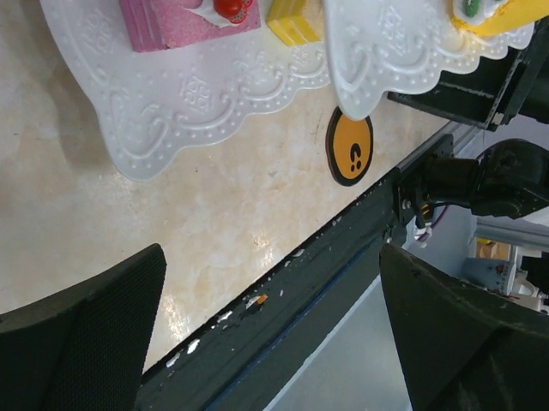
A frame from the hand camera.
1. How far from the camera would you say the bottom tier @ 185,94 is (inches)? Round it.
8in
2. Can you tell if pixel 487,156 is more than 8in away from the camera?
Yes
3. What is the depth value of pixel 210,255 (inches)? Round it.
10in
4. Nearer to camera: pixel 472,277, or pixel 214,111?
Pixel 214,111
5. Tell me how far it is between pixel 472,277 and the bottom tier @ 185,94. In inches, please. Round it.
30in
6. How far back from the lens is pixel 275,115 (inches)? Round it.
11in
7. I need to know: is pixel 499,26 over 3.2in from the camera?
Yes
